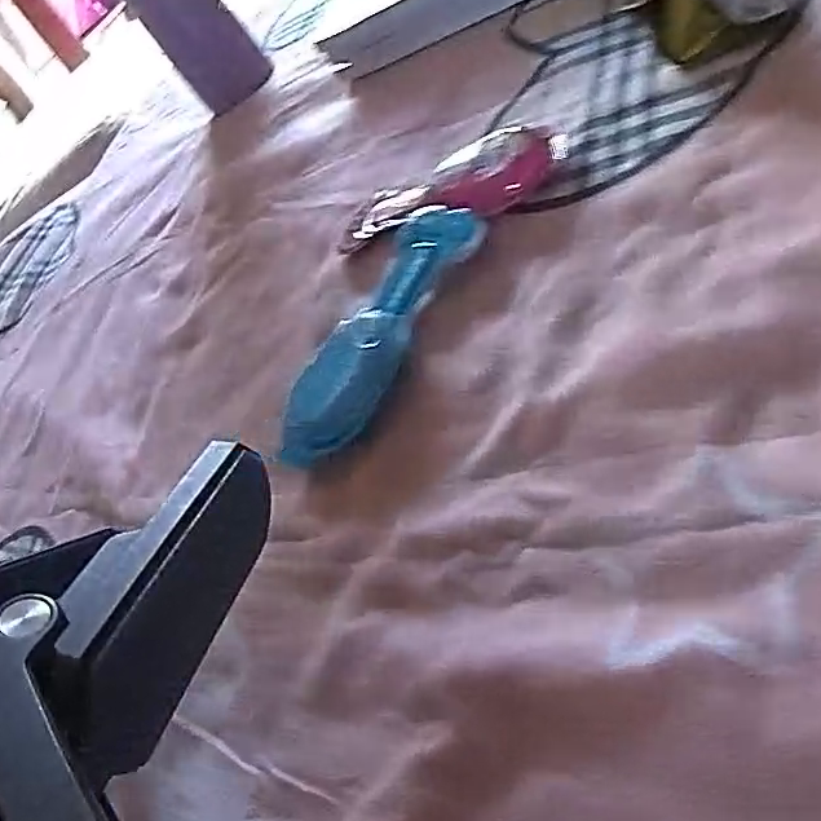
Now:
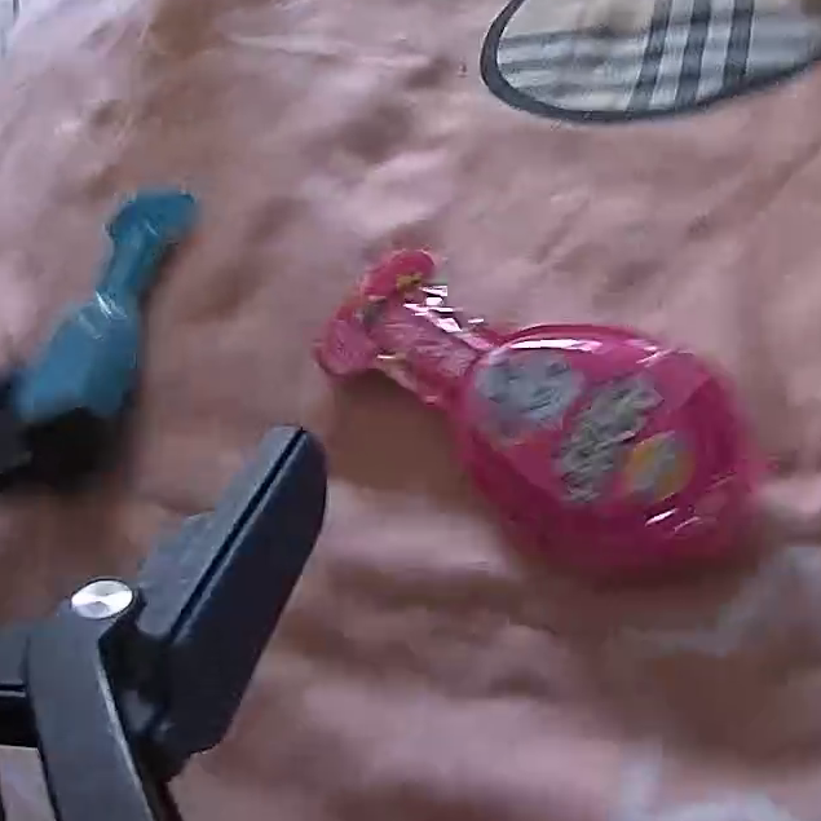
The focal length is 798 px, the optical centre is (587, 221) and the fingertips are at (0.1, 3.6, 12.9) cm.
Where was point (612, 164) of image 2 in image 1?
[563, 235]
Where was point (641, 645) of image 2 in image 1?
[615, 539]
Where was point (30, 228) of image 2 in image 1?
[130, 380]
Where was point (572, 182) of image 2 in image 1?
[536, 254]
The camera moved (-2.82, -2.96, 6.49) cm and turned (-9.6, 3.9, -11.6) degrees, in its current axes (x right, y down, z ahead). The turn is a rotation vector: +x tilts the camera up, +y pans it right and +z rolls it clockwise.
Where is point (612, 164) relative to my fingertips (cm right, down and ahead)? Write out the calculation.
Same point in image 1: (563, 235)
Lens distortion: small
With the camera's turn undone = (563, 235) rotated by (9.6, -3.9, 11.6) degrees = (519, 90)
Shift in x = 519 - 612 = -93 px
Pixels from centre = 519 - 587 = -68 px
Depth = (focal length × move right - pixels from centre × move ahead) / shift = (798 × (-2.82) - (-68) × 6.49) / (-93) = (-2250.36 - (-441.32)) / (-93) = -1809.04 / (-93) = 19.5 cm
Right of the camera = (x - centre x) × depth / focal length = (612 - 587) × 19.5 / 798 = 0.6 cm
Down from the camera = (y - centre y) × depth / focal length = (164 - 221) × 19.5 / 798 = -1.4 cm
Offset = (right, down, depth) - fingertips = (0.6, -1.4, 19.5) - (0.1, 3.6, 12.9) = (0.5, -5.0, 6.6) cm
Would the fingertips close on that exact spot? no
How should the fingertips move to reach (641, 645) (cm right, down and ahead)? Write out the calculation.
Same point in image 1: (615, 539)
Lens distortion: too large to triangulate
Depth ≈ 12.2 cm
Right of the camera ≈ 0.9 cm
Down from the camera ≈ 7.2 cm
Offset = (right, down, depth) - fingertips = (0.9, 7.2, 12.2) - (0.1, 3.6, 12.9) = (0.8, 3.6, -0.7) cm
Would the fingertips close on that exact spot? no
